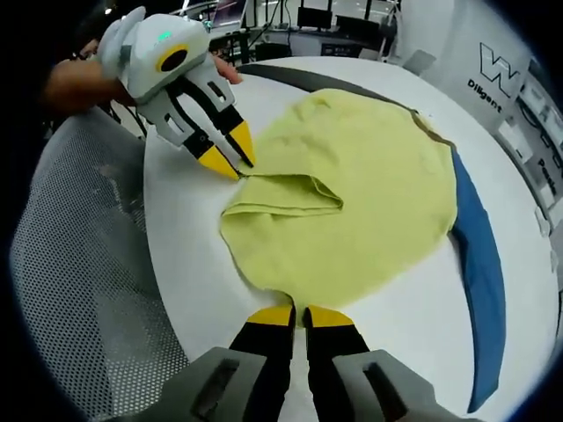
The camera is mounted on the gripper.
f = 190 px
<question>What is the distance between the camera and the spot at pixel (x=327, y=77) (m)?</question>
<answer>0.354</answer>
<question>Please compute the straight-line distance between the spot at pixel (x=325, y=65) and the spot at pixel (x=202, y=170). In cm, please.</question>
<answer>52.6</answer>
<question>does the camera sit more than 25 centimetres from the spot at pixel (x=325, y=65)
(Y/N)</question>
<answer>Y</answer>
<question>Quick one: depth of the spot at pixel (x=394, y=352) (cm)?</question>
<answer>11.0</answer>
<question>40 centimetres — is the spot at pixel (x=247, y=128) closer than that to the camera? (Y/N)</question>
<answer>Y</answer>
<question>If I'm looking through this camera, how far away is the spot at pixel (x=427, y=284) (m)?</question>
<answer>0.138</answer>
